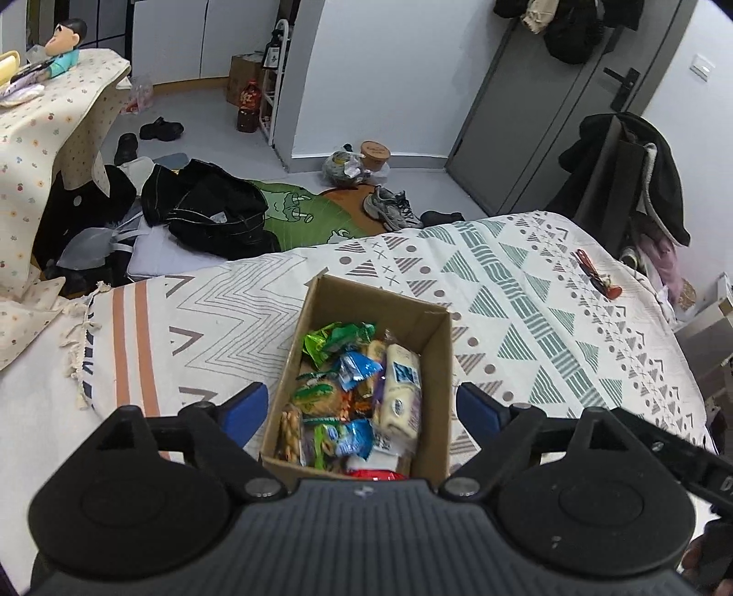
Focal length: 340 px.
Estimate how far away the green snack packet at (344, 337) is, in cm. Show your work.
Physical span ≈ 5.5 cm
Opposite edges: (326, 341), (374, 332)
Span in the image = sqrt((374 - 326)^2 + (341 - 332)^2) = 49 px
Depth = focal length * physical span / span in the image = 340 * 5.5 / 49 = 38.2 cm
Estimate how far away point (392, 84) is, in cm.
121.0
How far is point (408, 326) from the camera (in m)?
0.384
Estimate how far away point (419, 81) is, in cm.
124.2
